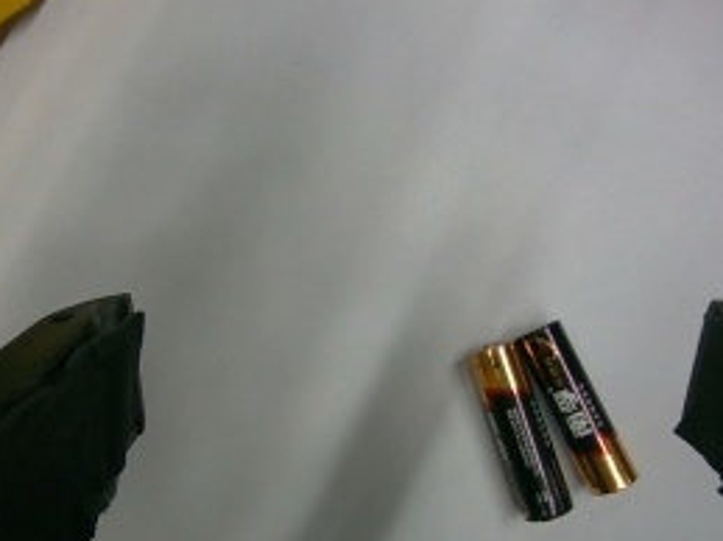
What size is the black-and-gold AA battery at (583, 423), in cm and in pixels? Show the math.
Actual size: about 4.8 cm
Edge pixels: (536, 330), (617, 489)
Size in pixels = sqrt((617 - 536)^2 + (489 - 330)^2) = 178 px
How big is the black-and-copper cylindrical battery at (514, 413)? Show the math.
Actual size: about 4.8 cm
Edge pixels: (491, 347), (550, 516)
Size in pixels = sqrt((550 - 491)^2 + (516 - 347)^2) = 179 px
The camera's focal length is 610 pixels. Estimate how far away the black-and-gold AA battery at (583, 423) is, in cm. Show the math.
Distance = focal length * actual size / size in pixels = 610 * 4.8 / 178 = 16.4 cm
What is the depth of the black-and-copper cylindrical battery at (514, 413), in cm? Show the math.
Distance = focal length * actual size / size in pixels = 610 * 4.8 / 179 = 16.4 cm
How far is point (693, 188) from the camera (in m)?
0.19
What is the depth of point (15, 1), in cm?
18.1
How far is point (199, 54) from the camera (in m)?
0.19
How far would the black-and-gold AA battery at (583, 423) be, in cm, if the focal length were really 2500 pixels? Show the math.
Distance = focal length * actual size / size in pixels = 2500 * 4.8 / 178 = 67.4 cm
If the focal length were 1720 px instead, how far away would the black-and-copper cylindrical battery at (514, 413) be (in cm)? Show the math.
Distance = focal length * actual size / size in pixels = 1720 * 4.8 / 179 = 46.1 cm
